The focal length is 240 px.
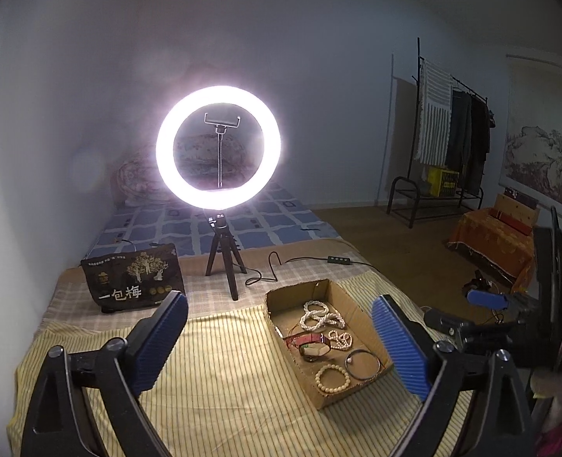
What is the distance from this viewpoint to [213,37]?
126.0 cm

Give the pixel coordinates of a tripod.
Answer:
[218, 146]

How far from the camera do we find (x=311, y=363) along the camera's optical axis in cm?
39.0

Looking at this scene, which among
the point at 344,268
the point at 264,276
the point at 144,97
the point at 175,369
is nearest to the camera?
the point at 175,369

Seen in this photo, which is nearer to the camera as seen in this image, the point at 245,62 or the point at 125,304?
the point at 125,304

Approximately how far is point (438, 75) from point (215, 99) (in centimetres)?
222.1

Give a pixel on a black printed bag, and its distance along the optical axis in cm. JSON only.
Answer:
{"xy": [133, 281], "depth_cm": 46.1}

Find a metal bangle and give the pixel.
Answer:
[362,364]

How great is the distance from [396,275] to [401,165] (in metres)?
1.48

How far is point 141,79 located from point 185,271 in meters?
1.46

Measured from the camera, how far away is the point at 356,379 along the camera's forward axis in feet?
1.16

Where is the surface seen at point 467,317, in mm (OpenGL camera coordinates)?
(940, -447, -873)

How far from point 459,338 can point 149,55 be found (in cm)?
195.6

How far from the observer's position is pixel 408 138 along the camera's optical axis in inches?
84.09

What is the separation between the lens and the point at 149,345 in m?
0.07

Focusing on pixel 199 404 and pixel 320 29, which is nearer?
pixel 199 404

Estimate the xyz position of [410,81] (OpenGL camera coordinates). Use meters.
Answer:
(1.344, 1.511, -1.876)

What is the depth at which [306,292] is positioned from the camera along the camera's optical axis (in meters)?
0.53

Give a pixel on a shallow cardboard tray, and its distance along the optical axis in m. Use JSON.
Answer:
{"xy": [355, 306], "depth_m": 0.466}

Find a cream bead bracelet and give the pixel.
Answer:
(332, 378)

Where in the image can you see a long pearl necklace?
(322, 314)

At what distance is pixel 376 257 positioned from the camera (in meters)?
1.44

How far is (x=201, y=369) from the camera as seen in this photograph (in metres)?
0.36
